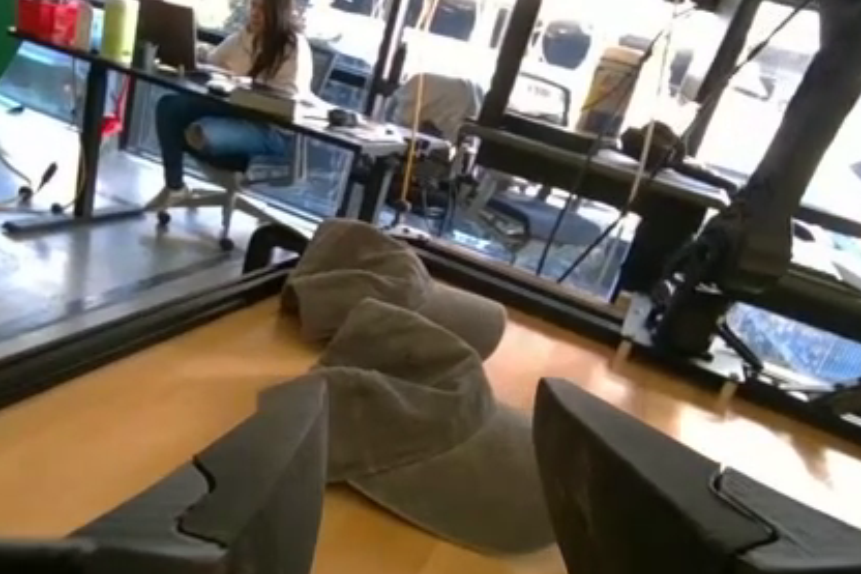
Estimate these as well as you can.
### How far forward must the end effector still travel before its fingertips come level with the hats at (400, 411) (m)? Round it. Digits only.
0.25

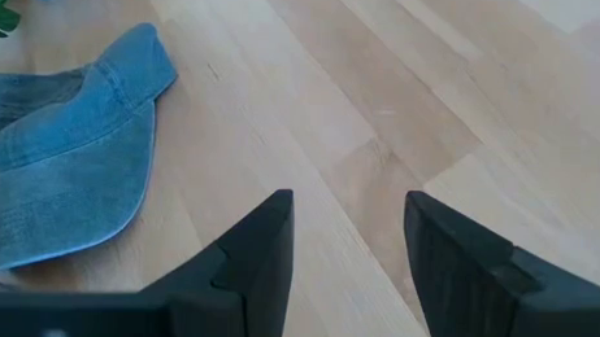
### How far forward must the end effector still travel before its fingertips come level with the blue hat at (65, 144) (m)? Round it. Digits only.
0.20

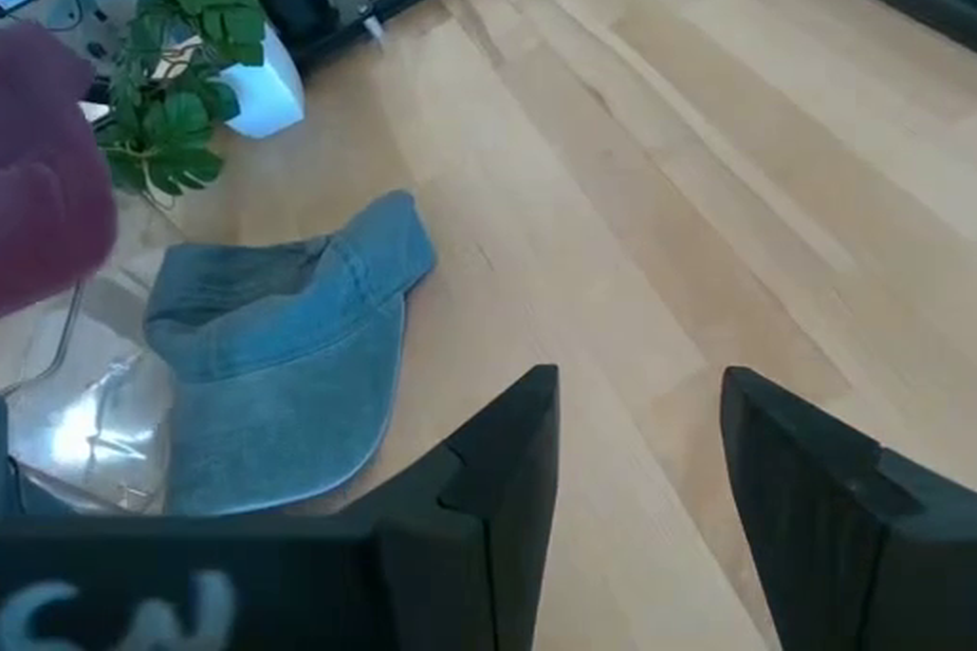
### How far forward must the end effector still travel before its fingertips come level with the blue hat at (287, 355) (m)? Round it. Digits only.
0.22

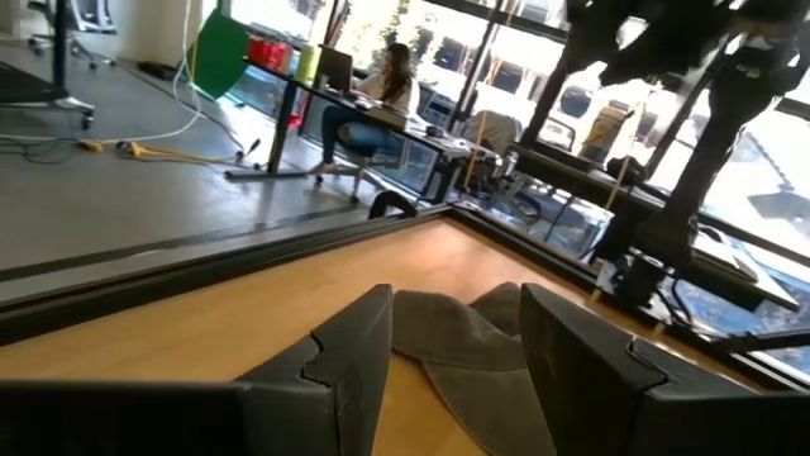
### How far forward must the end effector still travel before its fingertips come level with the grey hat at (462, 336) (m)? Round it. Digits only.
0.23

